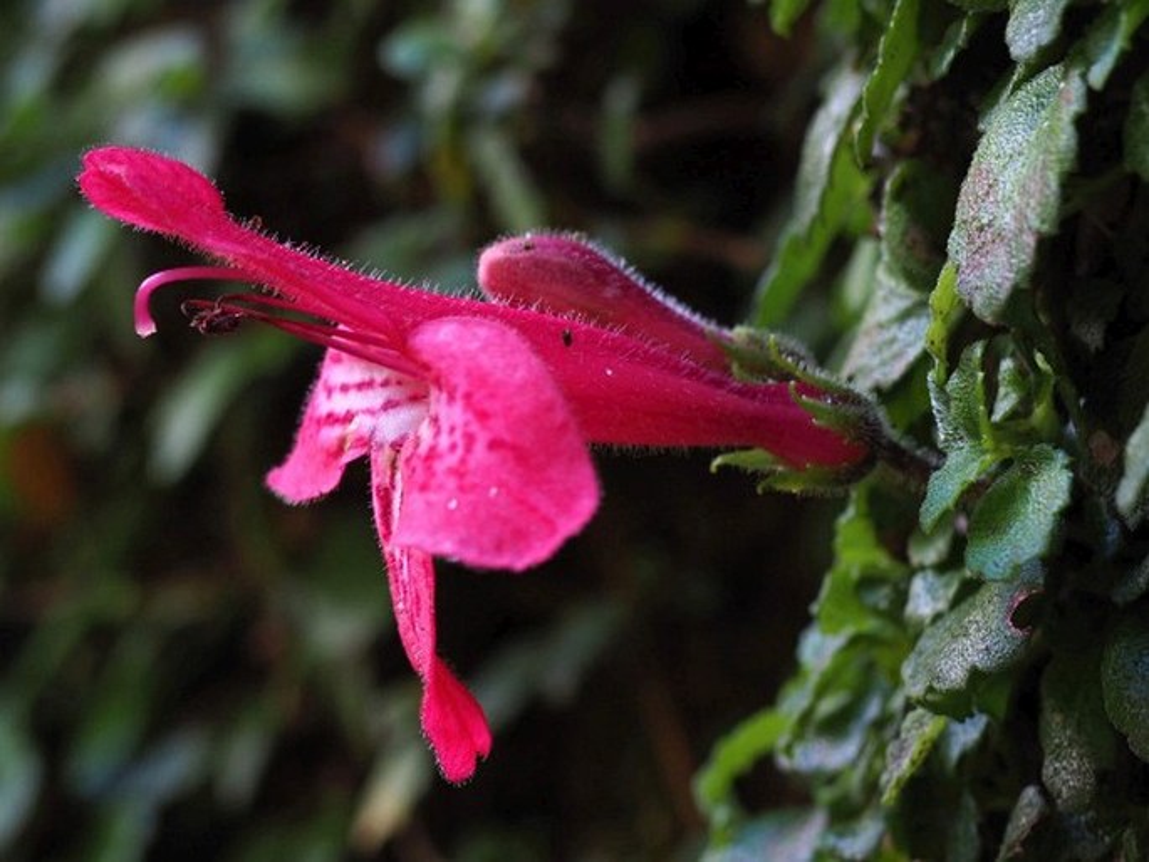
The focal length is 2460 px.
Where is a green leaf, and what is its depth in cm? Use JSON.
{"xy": [1013, 190], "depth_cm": 15.4}
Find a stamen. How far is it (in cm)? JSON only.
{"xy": [294, 326], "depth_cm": 17.8}
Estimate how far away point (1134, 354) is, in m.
0.162
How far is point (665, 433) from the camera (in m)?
0.172
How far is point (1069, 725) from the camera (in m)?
0.165
